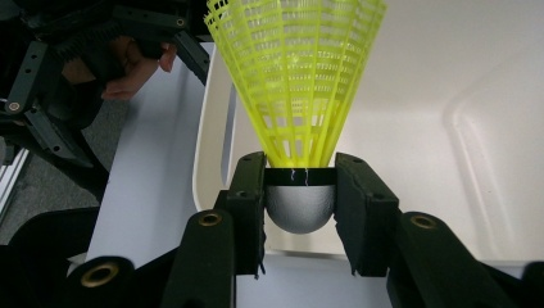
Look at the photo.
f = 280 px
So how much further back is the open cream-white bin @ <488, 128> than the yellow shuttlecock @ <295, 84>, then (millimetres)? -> 194 millimeters
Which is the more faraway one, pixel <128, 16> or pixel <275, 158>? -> pixel <128, 16>
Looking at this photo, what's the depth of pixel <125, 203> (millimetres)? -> 292 millimeters
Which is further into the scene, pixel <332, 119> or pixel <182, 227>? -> pixel <182, 227>
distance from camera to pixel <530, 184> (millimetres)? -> 229 millimeters
